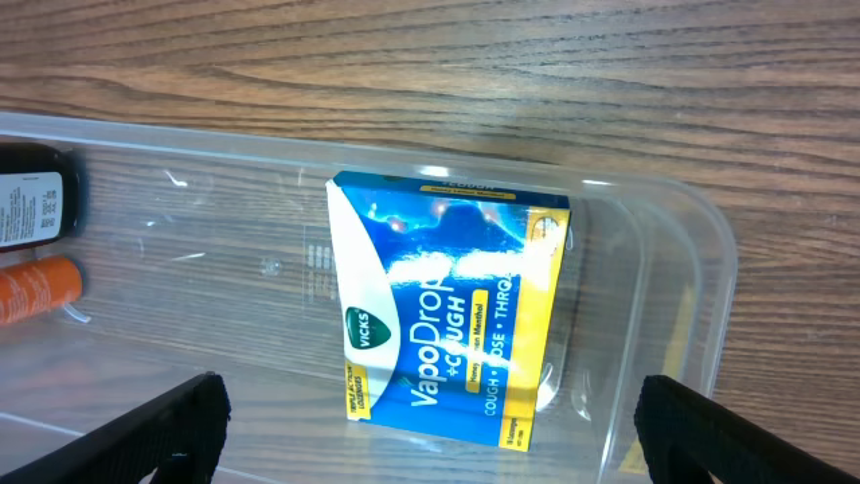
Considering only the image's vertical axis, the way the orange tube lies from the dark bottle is down.
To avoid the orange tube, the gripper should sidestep right.
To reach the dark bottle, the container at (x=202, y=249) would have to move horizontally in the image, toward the left.
